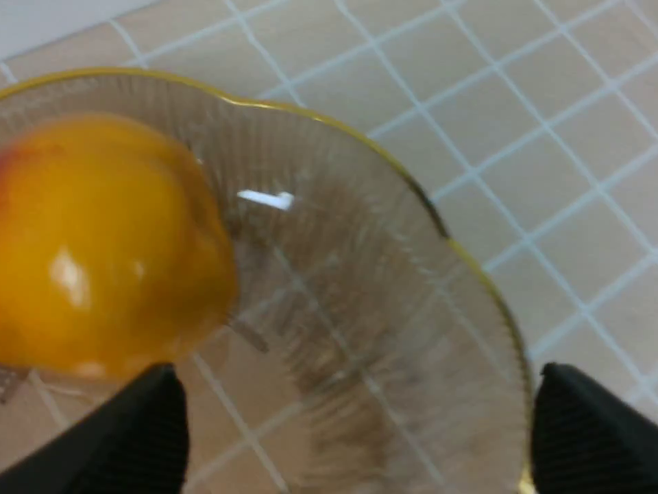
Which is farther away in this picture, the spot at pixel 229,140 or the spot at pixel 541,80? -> the spot at pixel 541,80
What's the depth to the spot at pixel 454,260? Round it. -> 9 in
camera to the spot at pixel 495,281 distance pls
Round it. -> 10 in
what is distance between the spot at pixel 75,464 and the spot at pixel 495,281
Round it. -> 8 in
